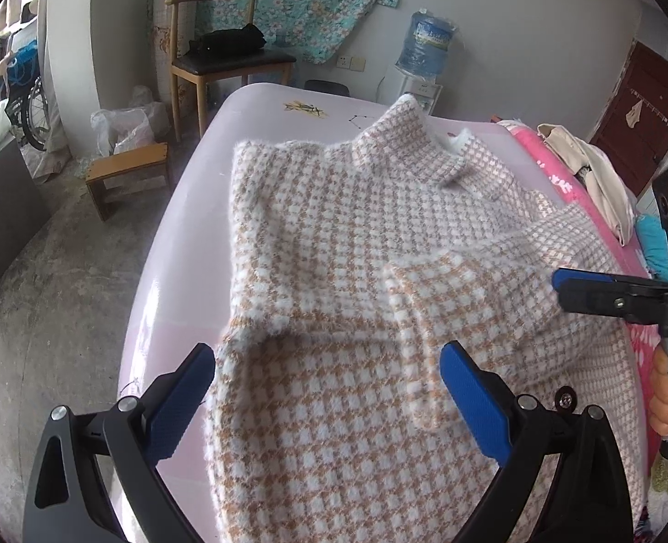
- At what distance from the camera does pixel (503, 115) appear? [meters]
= 1.611
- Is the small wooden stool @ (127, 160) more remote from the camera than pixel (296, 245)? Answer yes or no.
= yes
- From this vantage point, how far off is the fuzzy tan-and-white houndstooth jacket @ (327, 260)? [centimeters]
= 20.1
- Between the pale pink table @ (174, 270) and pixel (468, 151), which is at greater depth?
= pixel (468, 151)
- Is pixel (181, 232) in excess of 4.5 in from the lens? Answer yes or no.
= yes
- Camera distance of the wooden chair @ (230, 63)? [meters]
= 0.721
